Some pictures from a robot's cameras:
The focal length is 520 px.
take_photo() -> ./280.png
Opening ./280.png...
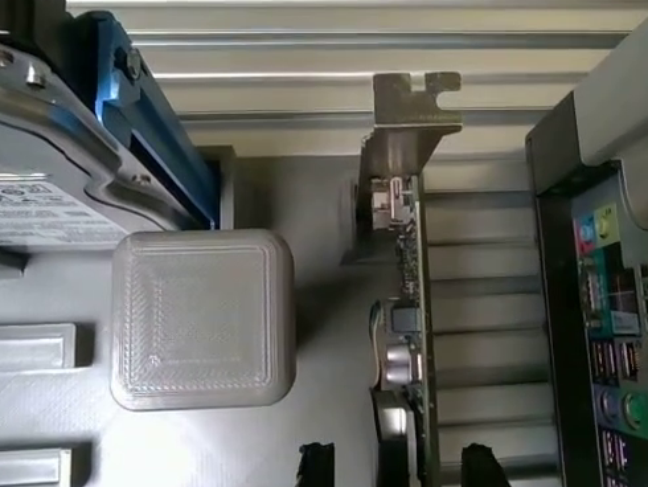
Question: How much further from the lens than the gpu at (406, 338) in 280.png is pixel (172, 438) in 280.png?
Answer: 0.060 meters

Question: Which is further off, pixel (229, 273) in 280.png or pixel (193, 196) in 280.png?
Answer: Pixel (193, 196) in 280.png

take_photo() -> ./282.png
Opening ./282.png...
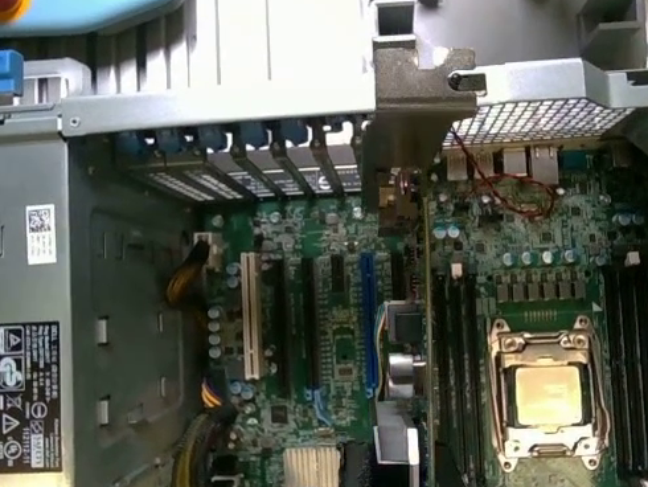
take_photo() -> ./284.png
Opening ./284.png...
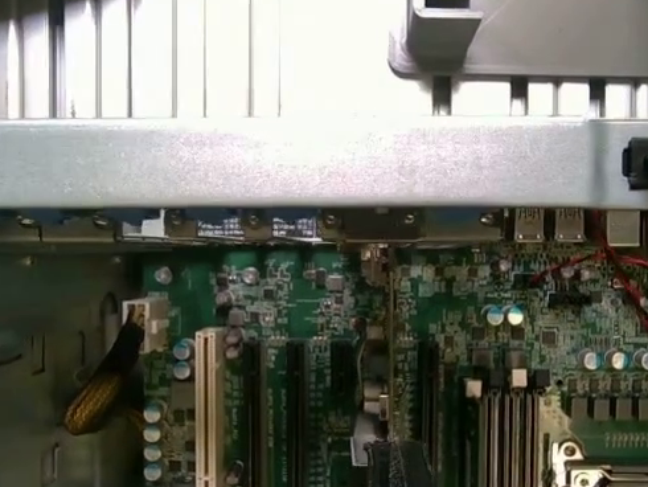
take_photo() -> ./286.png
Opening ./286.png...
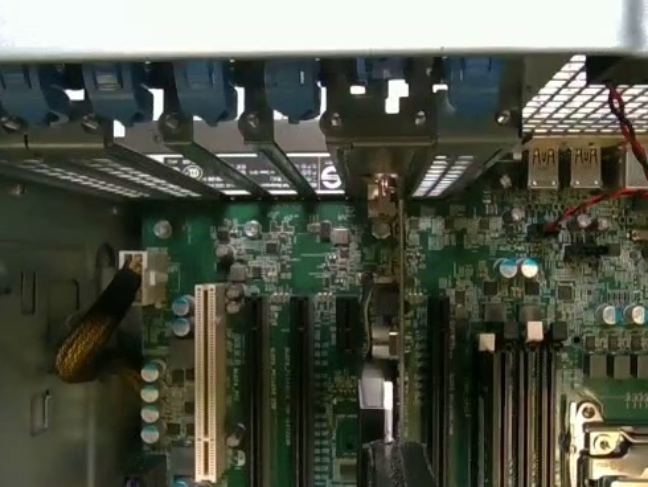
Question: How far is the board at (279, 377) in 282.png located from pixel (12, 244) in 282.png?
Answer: 0.187 meters

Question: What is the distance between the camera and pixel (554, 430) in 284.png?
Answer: 0.235 meters

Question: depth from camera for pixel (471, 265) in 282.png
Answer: 0.337 meters

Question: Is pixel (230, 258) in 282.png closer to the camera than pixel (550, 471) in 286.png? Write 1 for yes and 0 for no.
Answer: 0

